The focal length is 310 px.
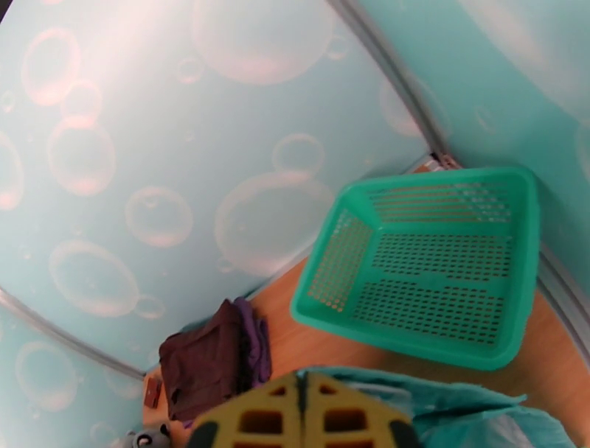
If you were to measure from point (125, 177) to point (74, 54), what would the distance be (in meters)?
0.285

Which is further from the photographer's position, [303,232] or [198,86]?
[303,232]

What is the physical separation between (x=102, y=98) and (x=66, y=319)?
0.731 meters

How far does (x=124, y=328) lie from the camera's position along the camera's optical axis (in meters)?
0.798

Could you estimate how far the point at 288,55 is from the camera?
0.466m

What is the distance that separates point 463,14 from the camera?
21.4 cm

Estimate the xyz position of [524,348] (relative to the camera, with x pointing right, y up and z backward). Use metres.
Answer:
(0.286, -0.150, -0.296)

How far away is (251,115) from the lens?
0.522 meters

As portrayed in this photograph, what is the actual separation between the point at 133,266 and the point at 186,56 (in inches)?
19.58

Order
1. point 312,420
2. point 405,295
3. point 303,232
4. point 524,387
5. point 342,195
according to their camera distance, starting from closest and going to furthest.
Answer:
point 312,420
point 524,387
point 405,295
point 342,195
point 303,232

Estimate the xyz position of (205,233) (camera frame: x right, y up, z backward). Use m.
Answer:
(-0.212, -0.003, -0.654)

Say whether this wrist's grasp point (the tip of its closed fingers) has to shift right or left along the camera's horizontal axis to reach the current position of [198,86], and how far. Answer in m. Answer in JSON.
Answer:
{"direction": "left", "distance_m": 0.183}

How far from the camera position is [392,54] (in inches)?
18.08

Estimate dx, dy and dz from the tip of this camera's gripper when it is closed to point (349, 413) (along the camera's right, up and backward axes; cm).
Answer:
(1.0, 0.2, 2.1)

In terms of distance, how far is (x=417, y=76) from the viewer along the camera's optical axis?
1.510 ft

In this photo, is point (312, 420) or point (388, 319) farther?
point (388, 319)

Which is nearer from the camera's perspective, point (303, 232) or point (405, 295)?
point (405, 295)

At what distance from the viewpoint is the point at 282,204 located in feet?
2.124

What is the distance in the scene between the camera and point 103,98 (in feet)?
1.417

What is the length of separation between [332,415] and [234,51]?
20.76 inches

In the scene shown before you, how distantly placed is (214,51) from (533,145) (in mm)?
491

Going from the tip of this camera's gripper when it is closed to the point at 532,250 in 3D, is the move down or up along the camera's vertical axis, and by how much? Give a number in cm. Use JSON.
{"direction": "up", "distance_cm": 2.8}

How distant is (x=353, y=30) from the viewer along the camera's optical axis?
1.458ft

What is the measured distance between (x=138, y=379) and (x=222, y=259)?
69.2cm

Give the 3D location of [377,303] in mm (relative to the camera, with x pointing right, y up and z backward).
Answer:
(125, -119, -498)

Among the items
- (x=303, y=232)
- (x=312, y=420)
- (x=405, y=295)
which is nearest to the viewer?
(x=312, y=420)

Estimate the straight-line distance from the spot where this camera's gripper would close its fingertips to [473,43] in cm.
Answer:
34.3
